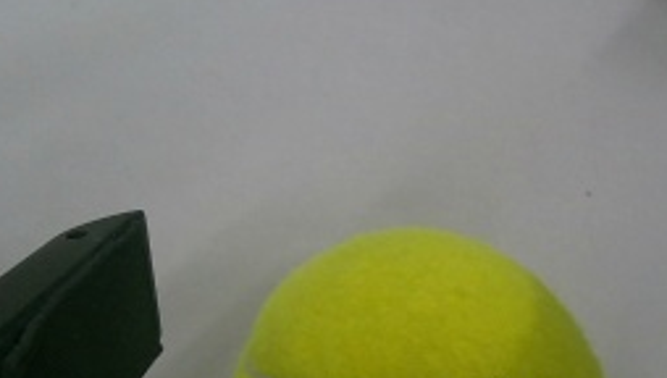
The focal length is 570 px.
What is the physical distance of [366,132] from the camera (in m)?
0.17

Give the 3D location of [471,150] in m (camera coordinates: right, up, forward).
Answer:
(0.043, 0.012, 0.177)

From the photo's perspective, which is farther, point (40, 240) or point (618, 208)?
point (618, 208)

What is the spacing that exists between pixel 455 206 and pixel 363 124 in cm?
3.7

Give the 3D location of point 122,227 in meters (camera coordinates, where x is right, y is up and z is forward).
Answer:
(-0.031, -0.006, 0.087)

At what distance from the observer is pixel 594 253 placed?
0.17 m

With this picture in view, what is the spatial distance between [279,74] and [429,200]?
5.8cm

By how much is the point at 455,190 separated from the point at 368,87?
4.2 cm

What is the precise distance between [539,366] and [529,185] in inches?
4.19

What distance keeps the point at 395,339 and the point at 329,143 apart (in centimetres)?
9.6

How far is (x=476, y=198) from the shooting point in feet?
0.55

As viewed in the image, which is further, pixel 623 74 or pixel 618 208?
pixel 623 74

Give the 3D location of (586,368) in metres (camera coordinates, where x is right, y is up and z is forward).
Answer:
(0.039, -0.028, 0.084)

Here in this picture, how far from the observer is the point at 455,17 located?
0.20 m

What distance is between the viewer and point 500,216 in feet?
0.55

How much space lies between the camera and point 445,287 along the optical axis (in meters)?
0.08

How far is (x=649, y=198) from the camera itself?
0.604 feet

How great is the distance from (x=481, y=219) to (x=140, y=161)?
9.6cm

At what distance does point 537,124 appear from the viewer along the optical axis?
0.616 ft

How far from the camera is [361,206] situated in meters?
0.16

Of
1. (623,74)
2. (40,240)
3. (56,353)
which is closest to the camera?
(56,353)

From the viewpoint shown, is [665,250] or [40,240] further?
[665,250]

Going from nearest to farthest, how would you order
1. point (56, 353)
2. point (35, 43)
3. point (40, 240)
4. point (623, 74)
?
1. point (56, 353)
2. point (40, 240)
3. point (35, 43)
4. point (623, 74)
